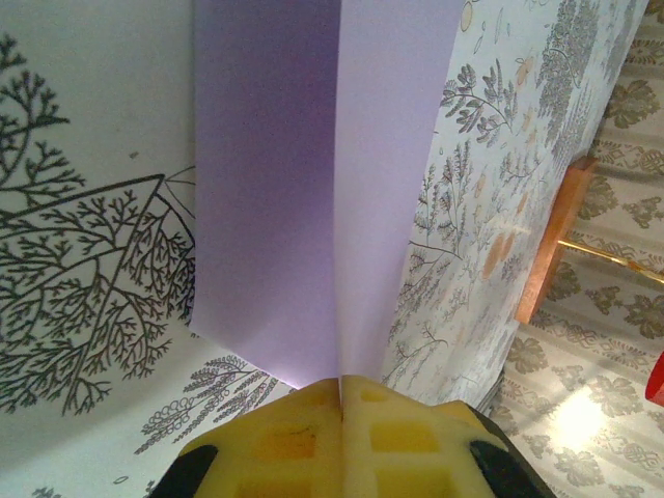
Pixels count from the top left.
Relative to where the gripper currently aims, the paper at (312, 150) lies 0.6 centimetres to the left and 5.6 centimetres up.
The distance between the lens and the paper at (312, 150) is 7.3 centimetres.
